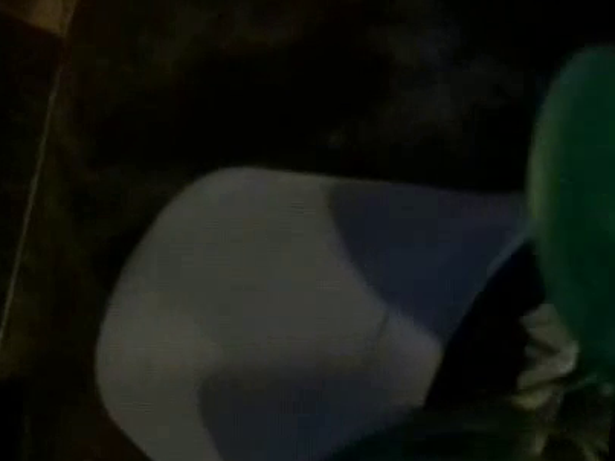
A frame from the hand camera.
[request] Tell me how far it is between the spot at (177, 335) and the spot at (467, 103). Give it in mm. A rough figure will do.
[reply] 90 millimetres
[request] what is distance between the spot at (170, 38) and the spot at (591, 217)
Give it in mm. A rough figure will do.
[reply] 149 millimetres
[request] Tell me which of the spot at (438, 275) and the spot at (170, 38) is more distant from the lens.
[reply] The spot at (170, 38)
